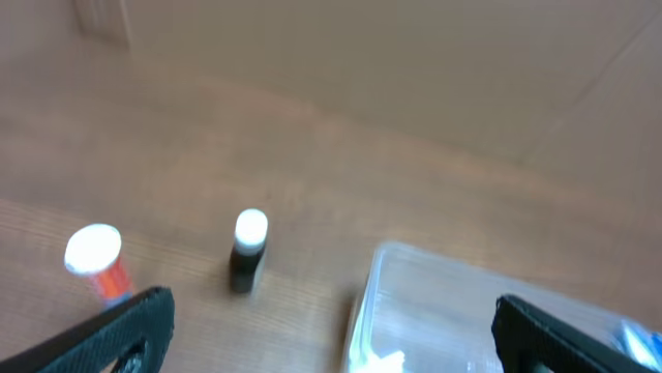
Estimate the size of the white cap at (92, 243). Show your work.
True size ≈ 3.8 cm
Endpoints: (92, 224), (92, 274)
Size in pixels = 274 - 224 = 50 px
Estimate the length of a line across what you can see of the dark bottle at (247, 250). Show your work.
True size ≈ 3.1 cm
Endpoints: (233, 249), (264, 253)
Size in pixels = sqrt((264 - 233)^2 + (253 - 249)^2) = 31 px
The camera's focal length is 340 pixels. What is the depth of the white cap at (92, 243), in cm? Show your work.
Depth = focal length * true size / size in pixels = 340 * 3.8 / 50 = 25.8 cm
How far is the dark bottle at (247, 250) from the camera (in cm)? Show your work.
Depth = focal length * true size / size in pixels = 340 * 3.1 / 31 = 34.0 cm
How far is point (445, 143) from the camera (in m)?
0.679
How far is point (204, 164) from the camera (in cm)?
49.9
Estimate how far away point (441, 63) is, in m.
0.566
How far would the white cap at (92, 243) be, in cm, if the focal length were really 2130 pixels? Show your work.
Depth = focal length * true size / size in pixels = 2130 * 3.8 / 50 = 161.9 cm
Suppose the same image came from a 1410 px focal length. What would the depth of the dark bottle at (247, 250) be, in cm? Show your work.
Depth = focal length * true size / size in pixels = 1410 * 3.1 / 31 = 141.0 cm
